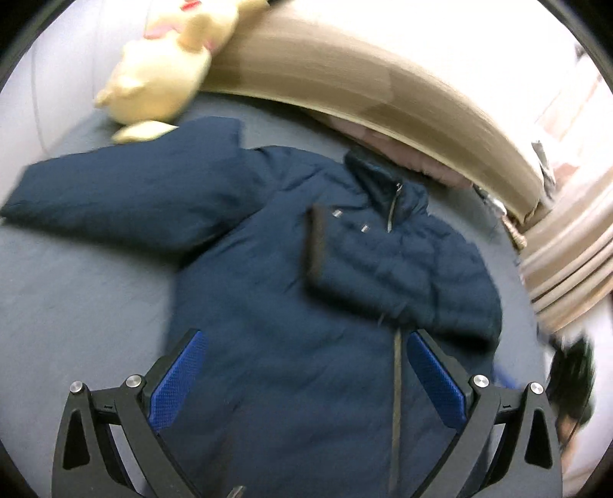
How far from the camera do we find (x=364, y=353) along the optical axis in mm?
212

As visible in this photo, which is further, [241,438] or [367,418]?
[367,418]

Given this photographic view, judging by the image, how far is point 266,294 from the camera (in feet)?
0.67

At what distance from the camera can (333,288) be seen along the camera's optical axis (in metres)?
0.20

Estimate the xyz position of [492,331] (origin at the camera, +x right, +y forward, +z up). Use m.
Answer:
(0.269, 0.247, -0.099)

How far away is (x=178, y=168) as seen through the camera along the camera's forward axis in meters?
0.19

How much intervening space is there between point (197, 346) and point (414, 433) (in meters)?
0.23

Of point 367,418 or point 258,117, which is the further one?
point 258,117

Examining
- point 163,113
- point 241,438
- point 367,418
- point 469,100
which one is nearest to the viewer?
point 241,438

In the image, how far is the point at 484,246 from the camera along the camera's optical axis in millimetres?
507

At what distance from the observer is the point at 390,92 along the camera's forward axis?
1.195ft

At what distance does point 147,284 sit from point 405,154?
59.1 centimetres

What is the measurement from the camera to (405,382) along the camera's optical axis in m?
0.21

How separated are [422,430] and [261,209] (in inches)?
11.72

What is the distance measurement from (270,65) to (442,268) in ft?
1.62

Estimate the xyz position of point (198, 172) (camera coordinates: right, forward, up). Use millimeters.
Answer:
(-98, 188, 83)

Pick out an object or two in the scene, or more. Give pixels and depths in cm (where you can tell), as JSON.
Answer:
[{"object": "navy quilted puffer jacket", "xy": [290, 344], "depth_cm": 18.9}, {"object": "grey bed", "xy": [77, 299]}]

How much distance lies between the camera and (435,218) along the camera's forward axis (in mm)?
380
